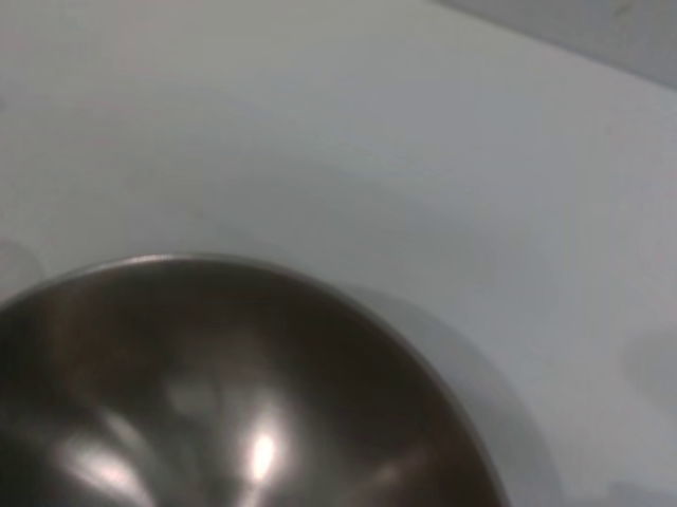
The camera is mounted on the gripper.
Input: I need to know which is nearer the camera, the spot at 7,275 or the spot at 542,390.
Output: the spot at 542,390
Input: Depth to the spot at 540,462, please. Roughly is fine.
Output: 269 mm
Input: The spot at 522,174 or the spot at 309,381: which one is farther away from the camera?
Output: the spot at 522,174
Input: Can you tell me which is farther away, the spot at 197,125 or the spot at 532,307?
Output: the spot at 197,125
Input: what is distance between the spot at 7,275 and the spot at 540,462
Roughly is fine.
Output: 267 mm
